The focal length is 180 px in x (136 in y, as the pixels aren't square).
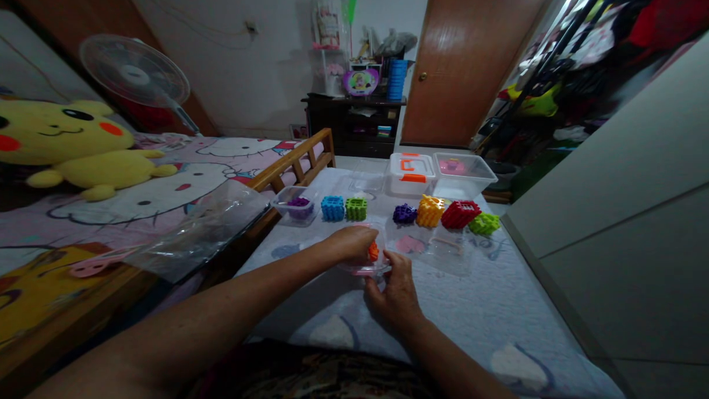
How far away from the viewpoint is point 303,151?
2.565 feet

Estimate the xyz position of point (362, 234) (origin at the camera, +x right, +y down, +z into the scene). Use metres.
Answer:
(0.014, 0.079, 0.312)

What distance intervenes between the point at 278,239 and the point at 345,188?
0.964 ft

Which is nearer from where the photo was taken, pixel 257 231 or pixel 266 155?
pixel 257 231

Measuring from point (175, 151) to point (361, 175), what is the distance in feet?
3.911

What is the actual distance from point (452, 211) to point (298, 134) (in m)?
2.466

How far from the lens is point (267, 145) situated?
1126mm

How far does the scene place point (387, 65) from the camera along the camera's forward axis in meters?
1.401

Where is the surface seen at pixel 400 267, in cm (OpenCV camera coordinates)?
(7.9, 15.3, 31.2)

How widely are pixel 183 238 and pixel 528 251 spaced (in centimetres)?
140.9

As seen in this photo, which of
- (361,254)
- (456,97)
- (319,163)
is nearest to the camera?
(361,254)

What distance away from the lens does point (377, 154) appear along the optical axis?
188.0cm

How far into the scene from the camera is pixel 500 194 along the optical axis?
1.378m

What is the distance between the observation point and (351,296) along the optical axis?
0.348m

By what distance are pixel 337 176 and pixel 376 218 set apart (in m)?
0.295

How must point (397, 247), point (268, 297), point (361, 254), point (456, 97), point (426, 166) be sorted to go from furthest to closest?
1. point (456, 97)
2. point (426, 166)
3. point (397, 247)
4. point (361, 254)
5. point (268, 297)

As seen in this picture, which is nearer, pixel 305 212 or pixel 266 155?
pixel 305 212

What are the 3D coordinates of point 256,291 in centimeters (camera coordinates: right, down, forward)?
(-11.0, 13.8, 21.7)

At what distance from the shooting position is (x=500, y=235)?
0.461 meters

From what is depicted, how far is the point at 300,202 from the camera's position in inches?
19.47

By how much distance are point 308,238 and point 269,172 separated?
313mm

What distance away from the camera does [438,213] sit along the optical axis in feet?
1.472

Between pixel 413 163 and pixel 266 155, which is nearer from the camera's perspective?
pixel 413 163
